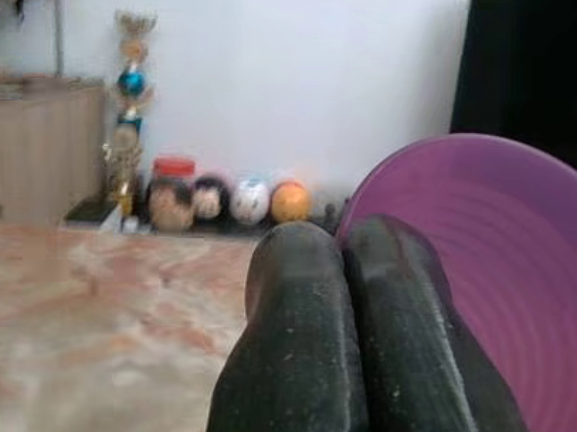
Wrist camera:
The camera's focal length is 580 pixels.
line length the point at (535, 340) to the point at (360, 342) (centimeters) = 8.3
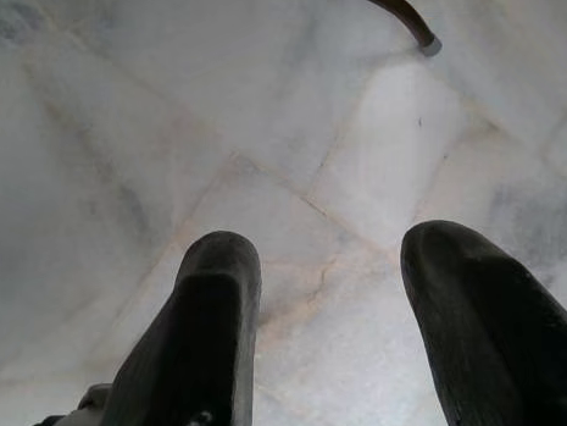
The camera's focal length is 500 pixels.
line length the point at (56, 76) to the point at (85, 335) (centimeters) = 33.8
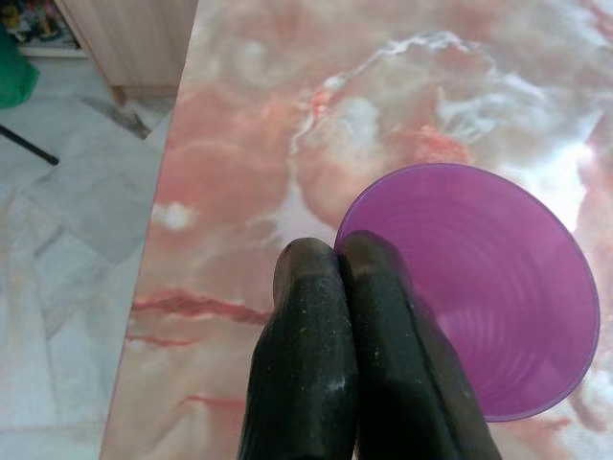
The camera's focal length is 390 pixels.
line length the point at (323, 335) to the point at (319, 40) (centimeters) = 26.5
